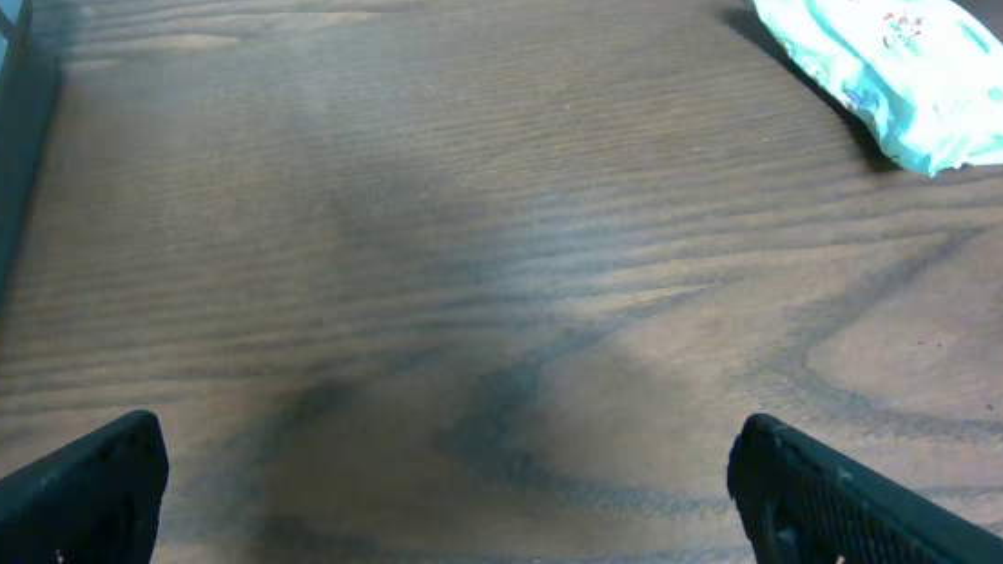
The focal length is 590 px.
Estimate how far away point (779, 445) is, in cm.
8.3
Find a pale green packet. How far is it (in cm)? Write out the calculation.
Location: (893, 48)
Opposite edges: (847, 107), (952, 2)
Apparent size = sqrt((952 - 847)**2 + (107 - 2)**2) = 148 px
Physical size ~ 6.2 cm
Distance = focal length * physical size / apparent size = 590 * 6.2 / 148 = 24.7 cm
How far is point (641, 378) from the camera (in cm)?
20.7
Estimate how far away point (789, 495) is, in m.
0.080
